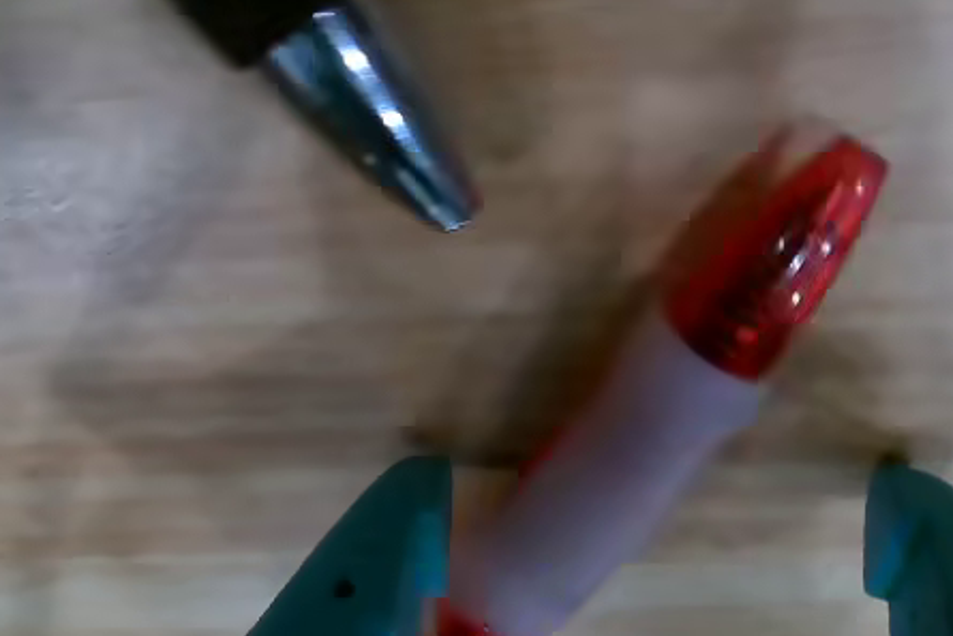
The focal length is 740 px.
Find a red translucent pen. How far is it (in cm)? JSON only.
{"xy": [761, 266], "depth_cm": 10.1}
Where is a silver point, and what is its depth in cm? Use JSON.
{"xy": [367, 106], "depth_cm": 9.9}
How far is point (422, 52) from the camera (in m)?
0.105
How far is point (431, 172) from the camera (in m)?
0.104
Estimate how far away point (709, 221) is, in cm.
10.8
